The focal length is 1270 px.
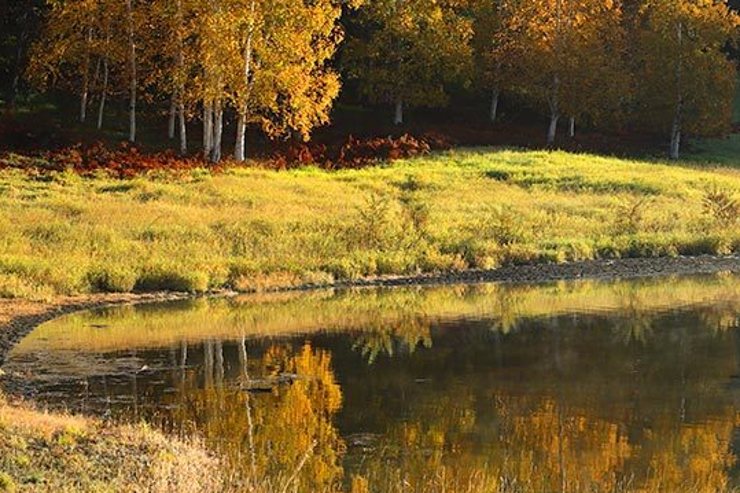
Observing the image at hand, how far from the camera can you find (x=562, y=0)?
5335 centimetres

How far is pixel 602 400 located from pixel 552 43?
36.4 metres

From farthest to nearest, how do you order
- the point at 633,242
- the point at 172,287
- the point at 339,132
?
the point at 339,132
the point at 633,242
the point at 172,287

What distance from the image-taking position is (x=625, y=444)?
15122mm

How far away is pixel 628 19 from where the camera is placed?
5743 centimetres

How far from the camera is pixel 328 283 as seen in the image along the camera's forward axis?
29.7 m

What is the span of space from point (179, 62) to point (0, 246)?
39.6 ft

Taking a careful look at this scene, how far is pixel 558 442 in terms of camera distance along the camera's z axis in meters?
15.3

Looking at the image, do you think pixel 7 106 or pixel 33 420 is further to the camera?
pixel 7 106

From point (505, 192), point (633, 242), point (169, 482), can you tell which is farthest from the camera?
point (505, 192)

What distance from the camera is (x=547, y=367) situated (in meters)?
20.1

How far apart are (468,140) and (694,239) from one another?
17.4 metres

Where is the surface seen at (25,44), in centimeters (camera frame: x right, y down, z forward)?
(-1238, -738, 4782)

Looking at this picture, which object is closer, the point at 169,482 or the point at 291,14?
the point at 169,482

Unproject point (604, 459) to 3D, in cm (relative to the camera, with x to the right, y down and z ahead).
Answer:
(265, 241, 1441)

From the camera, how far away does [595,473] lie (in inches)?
542

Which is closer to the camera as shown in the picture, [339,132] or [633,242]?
[633,242]

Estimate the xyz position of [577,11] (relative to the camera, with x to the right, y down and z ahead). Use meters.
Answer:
(8.78, -9.99, 53.18)

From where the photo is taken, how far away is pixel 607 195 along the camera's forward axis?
4065 centimetres

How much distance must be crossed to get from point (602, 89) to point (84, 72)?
22148 mm

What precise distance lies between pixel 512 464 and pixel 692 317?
445 inches

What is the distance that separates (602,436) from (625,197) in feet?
84.3

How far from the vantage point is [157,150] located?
42.0m
